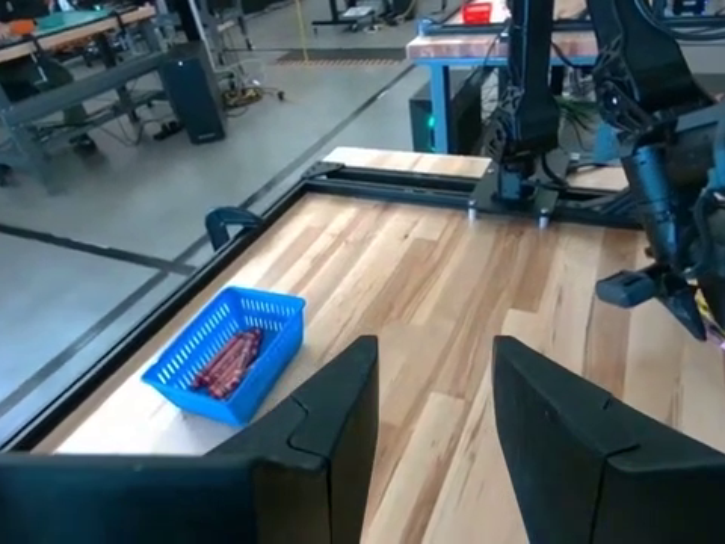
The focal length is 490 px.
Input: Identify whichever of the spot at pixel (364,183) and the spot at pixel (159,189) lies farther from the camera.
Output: spot at pixel (159,189)
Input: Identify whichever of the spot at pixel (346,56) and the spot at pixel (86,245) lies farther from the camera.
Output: spot at pixel (346,56)
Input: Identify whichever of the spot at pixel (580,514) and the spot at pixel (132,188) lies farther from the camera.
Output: spot at pixel (132,188)
